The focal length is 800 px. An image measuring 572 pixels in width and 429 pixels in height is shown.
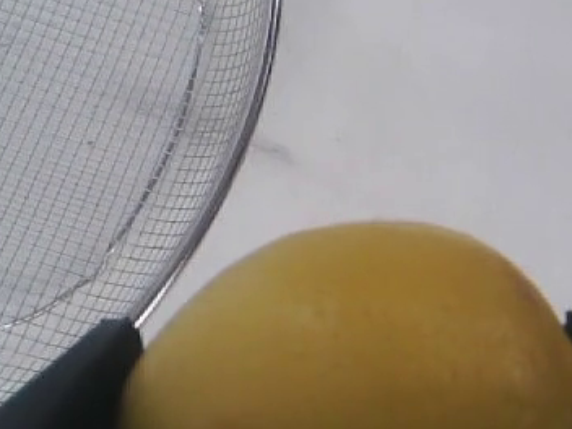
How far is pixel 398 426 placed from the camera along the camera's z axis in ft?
0.281

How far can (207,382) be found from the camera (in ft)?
0.301

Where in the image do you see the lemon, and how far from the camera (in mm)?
[368, 411], 85 mm

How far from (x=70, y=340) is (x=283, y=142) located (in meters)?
0.130

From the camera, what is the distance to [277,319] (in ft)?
0.302

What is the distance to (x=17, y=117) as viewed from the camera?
1.274ft

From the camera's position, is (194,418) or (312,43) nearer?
(194,418)

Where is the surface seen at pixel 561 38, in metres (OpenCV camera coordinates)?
(0.135, -0.086, 0.381)

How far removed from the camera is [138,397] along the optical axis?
10.0 cm

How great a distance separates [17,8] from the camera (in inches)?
15.56

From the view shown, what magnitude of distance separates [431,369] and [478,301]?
1.2cm

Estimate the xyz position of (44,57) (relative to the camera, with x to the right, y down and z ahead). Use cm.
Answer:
(-11.6, -7.6, 39.3)

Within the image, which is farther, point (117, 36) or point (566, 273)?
point (117, 36)

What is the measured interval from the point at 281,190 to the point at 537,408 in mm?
290

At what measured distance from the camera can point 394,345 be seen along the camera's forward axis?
88 mm

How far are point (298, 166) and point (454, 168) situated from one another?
0.073m

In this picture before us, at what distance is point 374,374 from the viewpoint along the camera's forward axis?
0.086m

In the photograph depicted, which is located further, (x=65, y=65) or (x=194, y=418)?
(x=65, y=65)
